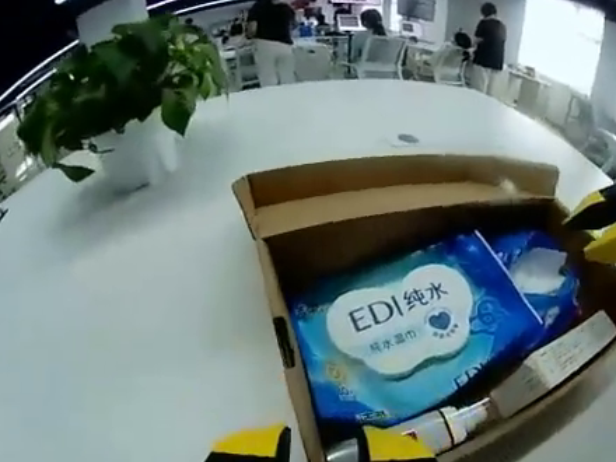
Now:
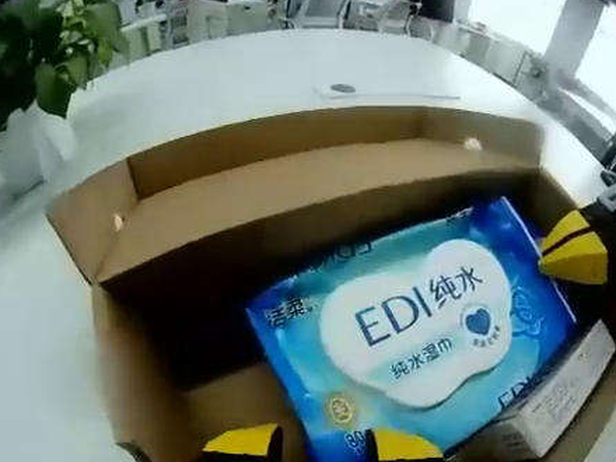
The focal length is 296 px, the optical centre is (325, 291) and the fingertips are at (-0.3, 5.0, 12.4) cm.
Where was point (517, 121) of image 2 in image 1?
[541, 164]
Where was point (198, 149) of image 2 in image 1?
[300, 177]
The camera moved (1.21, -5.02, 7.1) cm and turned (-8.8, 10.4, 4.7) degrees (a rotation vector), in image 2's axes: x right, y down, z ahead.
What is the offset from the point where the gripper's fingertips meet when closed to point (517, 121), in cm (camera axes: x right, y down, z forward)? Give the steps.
Match in image 1: (541, 164)
Lens distortion: too large to triangulate
Depth ≈ 18.0 cm
Right of the camera ≈ 16.3 cm
Down from the camera ≈ -14.5 cm
From the fingertips = (right, down, depth) − fingertips = (16.3, -14.5, 18.0) − (-0.3, 5.0, 12.4) = (16.6, -19.5, 5.6) cm
Is that point where the fingertips would close? no
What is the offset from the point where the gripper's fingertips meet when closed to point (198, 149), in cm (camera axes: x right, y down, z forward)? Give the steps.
Match in image 1: (300, 177)
Lens distortion: too large to triangulate
Depth ≈ 20.4 cm
Right of the camera ≈ -10.3 cm
Down from the camera ≈ -11.6 cm
From the fingertips = (right, down, depth) − fingertips = (-10.3, -11.6, 20.4) − (-0.3, 5.0, 12.4) = (-10.0, -16.6, 8.0) cm
Is that point where the fingertips would close? no
